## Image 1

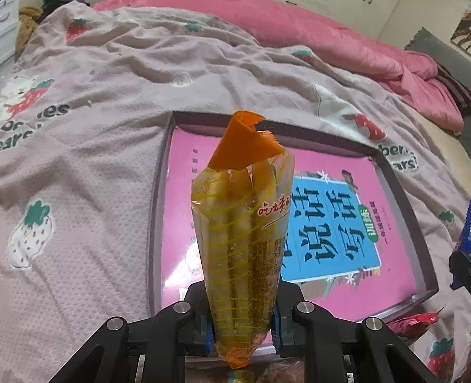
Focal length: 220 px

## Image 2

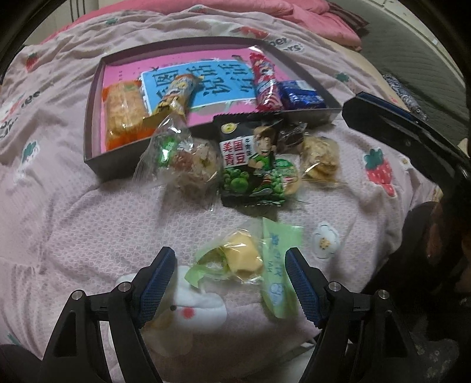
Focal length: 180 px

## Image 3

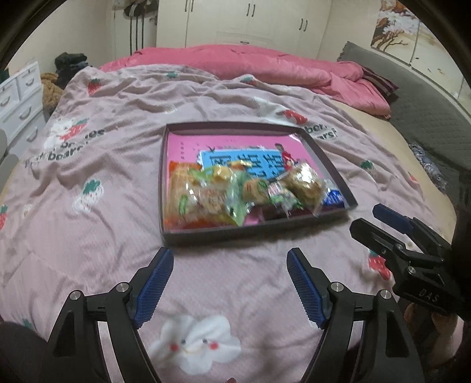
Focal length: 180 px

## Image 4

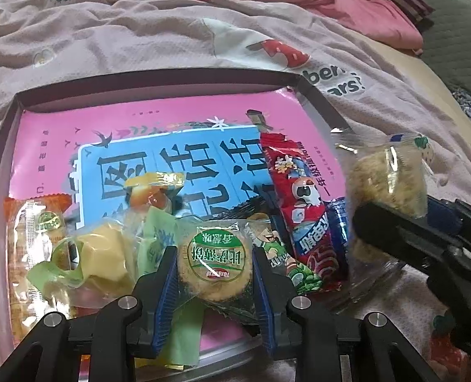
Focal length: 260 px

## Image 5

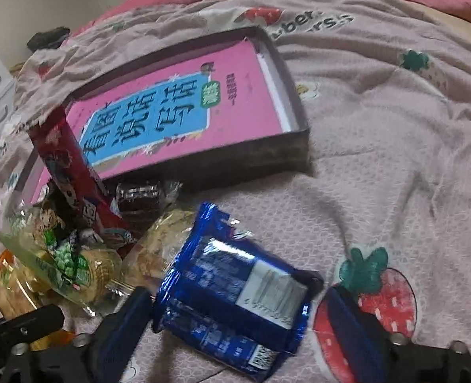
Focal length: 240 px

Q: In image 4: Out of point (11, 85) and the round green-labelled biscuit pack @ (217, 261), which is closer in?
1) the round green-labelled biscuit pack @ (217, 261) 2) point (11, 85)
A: 1
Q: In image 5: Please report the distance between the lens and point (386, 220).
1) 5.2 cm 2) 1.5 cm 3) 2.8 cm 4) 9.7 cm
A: 4
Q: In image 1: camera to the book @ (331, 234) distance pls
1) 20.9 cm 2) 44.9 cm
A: 1
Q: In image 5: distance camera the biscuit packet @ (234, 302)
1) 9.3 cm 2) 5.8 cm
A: 1
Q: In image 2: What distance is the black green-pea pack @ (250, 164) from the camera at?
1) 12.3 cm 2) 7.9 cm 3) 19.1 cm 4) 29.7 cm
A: 1
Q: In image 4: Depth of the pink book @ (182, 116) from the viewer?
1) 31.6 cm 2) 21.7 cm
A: 2
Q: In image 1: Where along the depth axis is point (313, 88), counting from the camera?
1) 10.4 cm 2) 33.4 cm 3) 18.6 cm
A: 2
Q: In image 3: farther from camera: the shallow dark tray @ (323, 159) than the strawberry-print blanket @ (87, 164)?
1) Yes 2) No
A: 1
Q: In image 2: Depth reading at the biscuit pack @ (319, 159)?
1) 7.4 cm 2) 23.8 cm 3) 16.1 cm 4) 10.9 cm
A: 3
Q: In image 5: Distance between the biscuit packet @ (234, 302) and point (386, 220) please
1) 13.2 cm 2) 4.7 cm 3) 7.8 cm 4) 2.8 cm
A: 3
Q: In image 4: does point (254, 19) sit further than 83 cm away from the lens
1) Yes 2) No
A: 2
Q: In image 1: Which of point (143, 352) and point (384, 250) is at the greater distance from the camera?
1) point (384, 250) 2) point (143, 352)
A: 1
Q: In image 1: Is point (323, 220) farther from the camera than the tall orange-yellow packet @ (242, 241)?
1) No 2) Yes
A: 2
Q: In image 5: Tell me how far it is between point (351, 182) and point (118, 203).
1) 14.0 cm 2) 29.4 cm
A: 1
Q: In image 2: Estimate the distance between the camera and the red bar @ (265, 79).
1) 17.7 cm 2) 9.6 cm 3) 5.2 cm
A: 1
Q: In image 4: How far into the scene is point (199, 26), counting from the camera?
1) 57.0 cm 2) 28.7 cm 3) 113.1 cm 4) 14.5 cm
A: 2
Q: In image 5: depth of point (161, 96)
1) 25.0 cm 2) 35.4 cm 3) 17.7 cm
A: 1
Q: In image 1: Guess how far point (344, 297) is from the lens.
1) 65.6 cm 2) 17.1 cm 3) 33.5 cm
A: 2
